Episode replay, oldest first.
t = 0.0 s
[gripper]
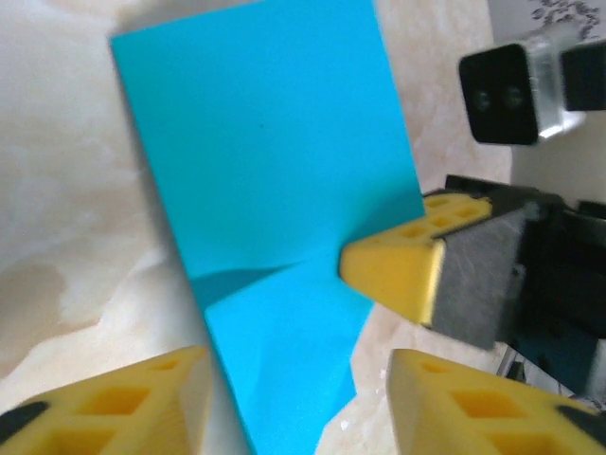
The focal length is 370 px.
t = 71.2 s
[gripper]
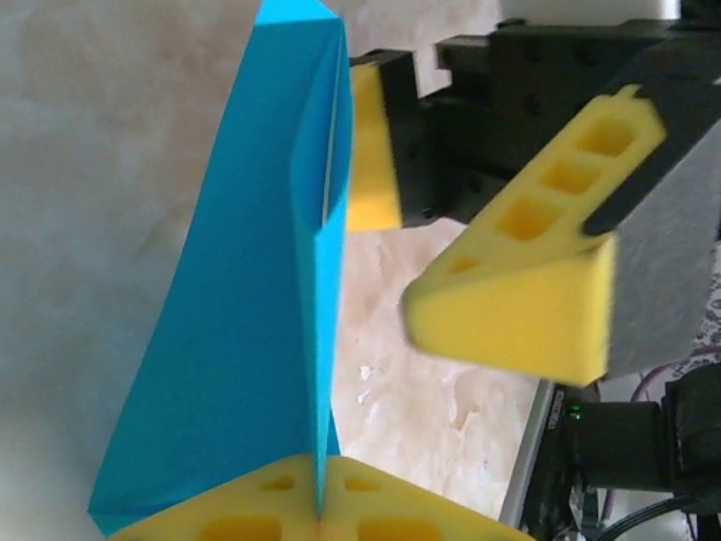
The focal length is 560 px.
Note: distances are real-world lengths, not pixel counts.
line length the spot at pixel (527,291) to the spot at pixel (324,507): 5.4 cm
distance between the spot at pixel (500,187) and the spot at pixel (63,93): 13.2 cm
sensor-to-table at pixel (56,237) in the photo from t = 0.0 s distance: 11.6 cm
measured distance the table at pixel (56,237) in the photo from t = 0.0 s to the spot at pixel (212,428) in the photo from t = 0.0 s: 9.6 cm
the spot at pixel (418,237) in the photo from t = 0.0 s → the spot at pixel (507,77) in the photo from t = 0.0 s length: 7.4 cm
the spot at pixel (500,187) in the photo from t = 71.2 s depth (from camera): 18.5 cm
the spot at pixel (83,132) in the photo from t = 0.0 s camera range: 12.3 cm
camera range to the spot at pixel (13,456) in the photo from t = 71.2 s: 12.0 cm
